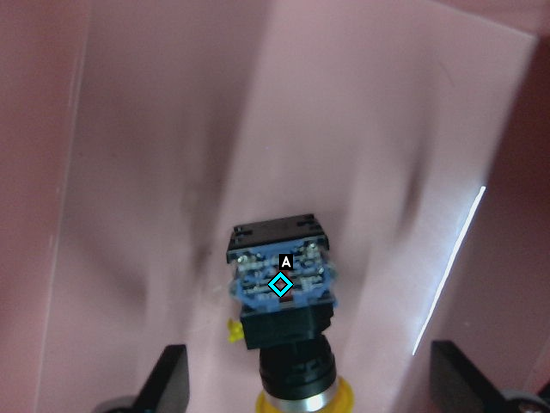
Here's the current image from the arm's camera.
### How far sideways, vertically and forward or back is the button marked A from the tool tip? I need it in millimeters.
10 left, 35 up, 25 back

